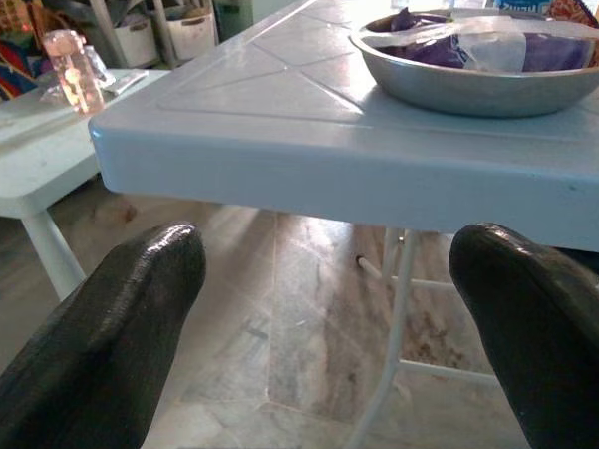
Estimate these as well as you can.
Say the depth of the surface at (130, 366). (in centimetres) Roughly is fine.
6 cm
distance from camera to the surface at (397, 160)? (in centimetres) Roughly is fine.
19 cm
Depth order question: does the surface at (157, 229) come after the surface at (431, 353) going away from the camera? Answer yes or no.
no
Of the two, the surface at (297, 269) and the surface at (565, 159), which one is farther back?
the surface at (297, 269)
